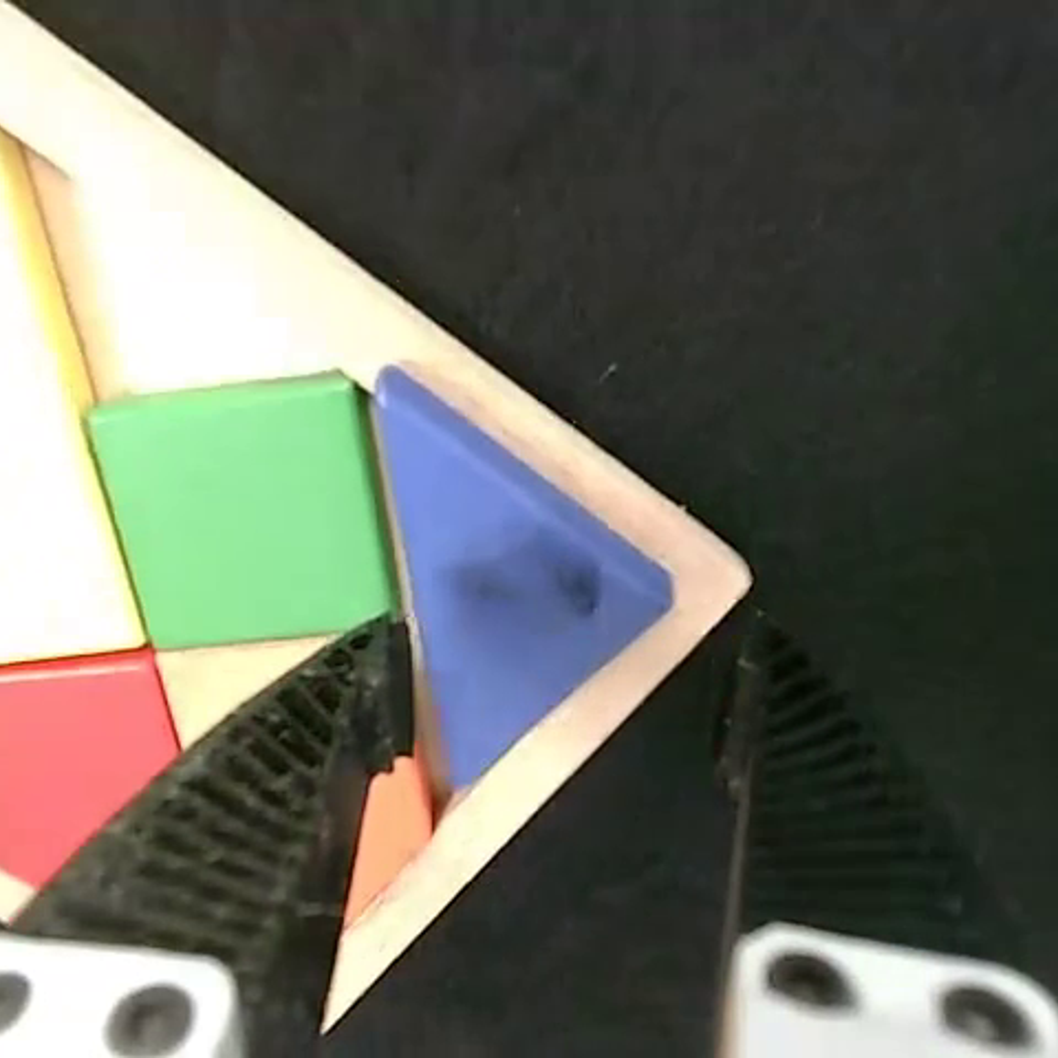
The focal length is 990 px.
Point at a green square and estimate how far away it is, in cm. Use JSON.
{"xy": [241, 486], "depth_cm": 13.2}
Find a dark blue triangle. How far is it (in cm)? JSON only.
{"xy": [530, 594], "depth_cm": 13.6}
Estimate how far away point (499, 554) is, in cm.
13.4
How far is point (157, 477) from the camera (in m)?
0.13
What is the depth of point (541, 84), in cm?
11.5
